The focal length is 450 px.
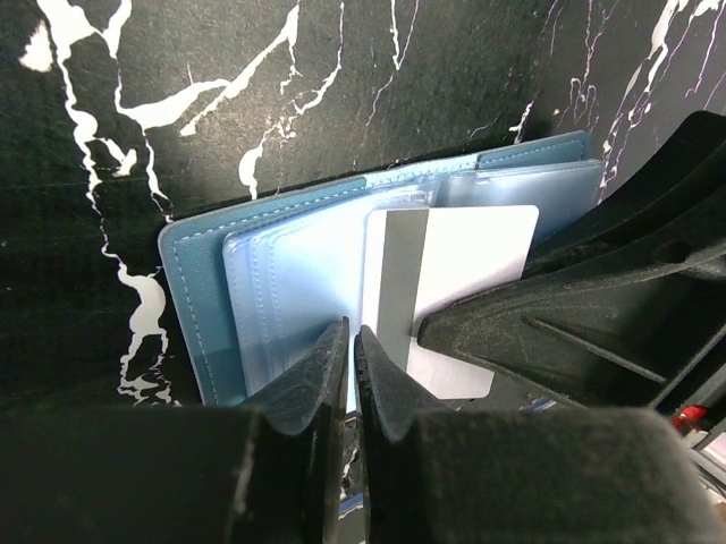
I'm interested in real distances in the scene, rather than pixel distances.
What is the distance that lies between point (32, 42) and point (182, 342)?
0.076m

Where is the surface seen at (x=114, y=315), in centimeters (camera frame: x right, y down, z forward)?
(-5.9, 1.0, 10.8)

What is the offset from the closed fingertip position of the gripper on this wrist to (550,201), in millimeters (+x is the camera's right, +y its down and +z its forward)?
(70, -45, 5)

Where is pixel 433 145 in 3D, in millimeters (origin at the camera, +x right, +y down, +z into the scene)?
(25, -40, 138)

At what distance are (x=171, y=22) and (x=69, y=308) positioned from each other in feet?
0.216

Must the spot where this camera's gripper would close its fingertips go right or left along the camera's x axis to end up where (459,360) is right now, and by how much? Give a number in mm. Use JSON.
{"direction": "right", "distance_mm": 38}

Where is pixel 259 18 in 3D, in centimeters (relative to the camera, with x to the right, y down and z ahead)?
(-2.0, -5.3, 9.2)

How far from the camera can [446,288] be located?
0.488ft

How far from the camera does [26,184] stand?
8.4 cm

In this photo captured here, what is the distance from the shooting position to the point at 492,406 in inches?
11.64

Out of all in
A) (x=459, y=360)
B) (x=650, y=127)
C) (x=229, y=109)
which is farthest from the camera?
(x=650, y=127)

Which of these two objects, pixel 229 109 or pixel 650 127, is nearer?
pixel 229 109

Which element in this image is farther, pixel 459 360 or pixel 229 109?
pixel 459 360

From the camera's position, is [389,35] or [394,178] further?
[394,178]

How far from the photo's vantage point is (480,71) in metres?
0.134

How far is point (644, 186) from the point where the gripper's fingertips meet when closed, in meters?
0.113

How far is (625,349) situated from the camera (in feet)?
0.482

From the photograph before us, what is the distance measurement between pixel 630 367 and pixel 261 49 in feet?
0.472

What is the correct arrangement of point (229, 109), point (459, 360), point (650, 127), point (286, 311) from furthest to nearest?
point (650, 127), point (459, 360), point (286, 311), point (229, 109)

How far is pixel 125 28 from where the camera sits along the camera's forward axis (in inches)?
3.14

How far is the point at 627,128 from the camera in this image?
0.202m

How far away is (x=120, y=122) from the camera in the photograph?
8.7cm

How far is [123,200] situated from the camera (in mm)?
95

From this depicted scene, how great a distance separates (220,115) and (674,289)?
14.2cm

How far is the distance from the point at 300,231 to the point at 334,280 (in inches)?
0.87

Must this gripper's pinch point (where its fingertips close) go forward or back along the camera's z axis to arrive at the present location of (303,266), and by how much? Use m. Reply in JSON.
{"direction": "back", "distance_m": 0.024}

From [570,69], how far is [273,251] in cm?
12.5
